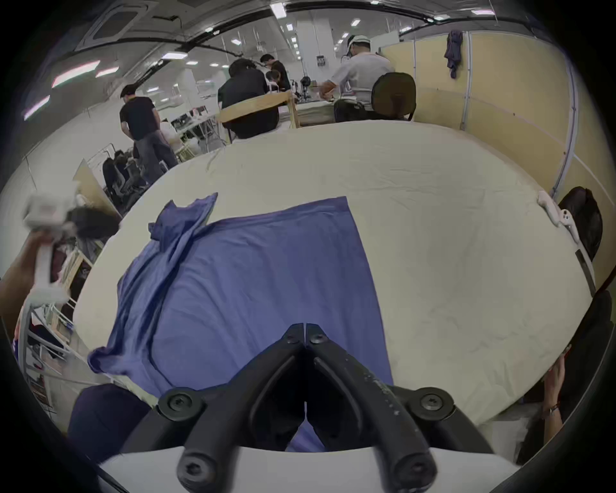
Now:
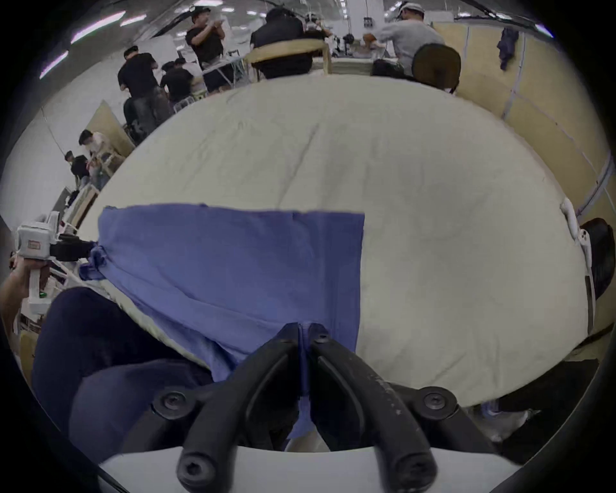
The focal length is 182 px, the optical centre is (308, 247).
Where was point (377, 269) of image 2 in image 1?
[398, 347]
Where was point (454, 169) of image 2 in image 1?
[441, 224]
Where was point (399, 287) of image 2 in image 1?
[417, 356]
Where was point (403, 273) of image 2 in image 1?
[417, 344]
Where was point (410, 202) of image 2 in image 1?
[412, 277]
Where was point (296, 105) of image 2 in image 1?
[281, 179]
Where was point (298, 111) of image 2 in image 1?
[286, 187]
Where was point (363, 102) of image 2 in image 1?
[343, 166]
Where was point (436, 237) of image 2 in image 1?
[438, 303]
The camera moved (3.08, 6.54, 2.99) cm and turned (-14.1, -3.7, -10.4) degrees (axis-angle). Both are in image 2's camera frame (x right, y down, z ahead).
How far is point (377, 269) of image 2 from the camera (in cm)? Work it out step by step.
In image 1: (398, 347)
Lens distortion: too large to triangulate
Estimated depth ≈ 15.4 cm
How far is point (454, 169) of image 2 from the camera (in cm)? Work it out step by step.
In image 1: (441, 224)
Lens distortion: too large to triangulate
Estimated depth ≈ 20.8 cm
